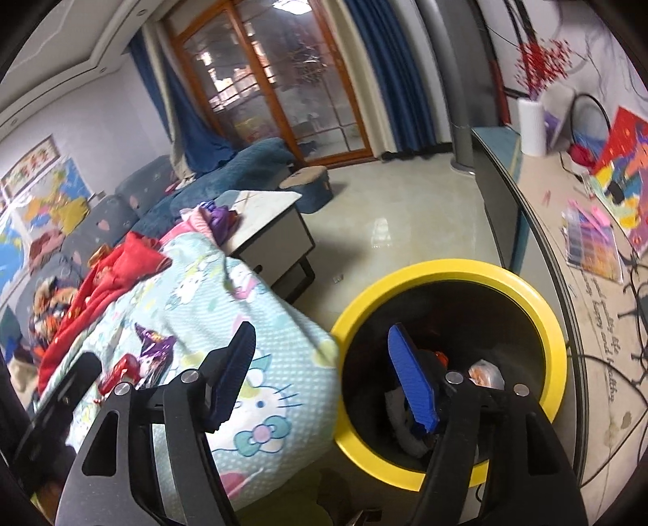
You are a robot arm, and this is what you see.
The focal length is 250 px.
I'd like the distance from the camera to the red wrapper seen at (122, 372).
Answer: roughly 241 millimetres
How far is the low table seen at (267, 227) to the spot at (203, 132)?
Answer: roughly 2136 millimetres
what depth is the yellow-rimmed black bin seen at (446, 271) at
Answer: roughly 289 millimetres
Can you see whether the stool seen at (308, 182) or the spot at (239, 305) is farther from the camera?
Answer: the stool seen at (308, 182)
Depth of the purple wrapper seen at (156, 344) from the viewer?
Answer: roughly 265 millimetres
